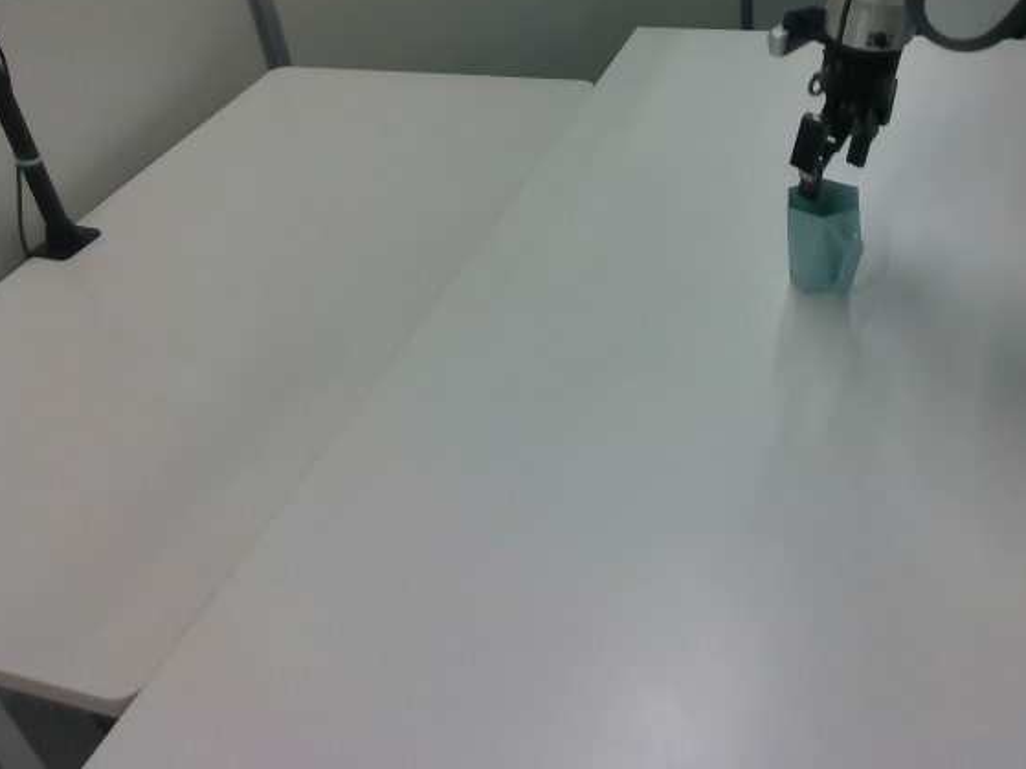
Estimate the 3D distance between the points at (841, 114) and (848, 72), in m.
0.048
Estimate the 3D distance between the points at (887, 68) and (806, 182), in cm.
14.3
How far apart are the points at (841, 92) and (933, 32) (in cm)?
16.7
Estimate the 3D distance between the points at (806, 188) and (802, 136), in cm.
6.7
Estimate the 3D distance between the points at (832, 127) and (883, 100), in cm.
8.8
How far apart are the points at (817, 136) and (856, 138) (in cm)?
12.7
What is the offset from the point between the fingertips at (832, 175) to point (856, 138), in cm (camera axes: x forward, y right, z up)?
0.9, 2.8, 4.2
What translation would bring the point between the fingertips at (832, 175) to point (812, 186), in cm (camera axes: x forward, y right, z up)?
-4.2, -3.1, -1.7
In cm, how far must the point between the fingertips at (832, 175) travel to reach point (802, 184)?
5.7
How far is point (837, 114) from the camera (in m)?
1.134
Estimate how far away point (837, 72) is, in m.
1.113
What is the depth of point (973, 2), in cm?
92.4
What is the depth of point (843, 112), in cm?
113.8
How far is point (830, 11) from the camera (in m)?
1.090
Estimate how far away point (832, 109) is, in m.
1.136
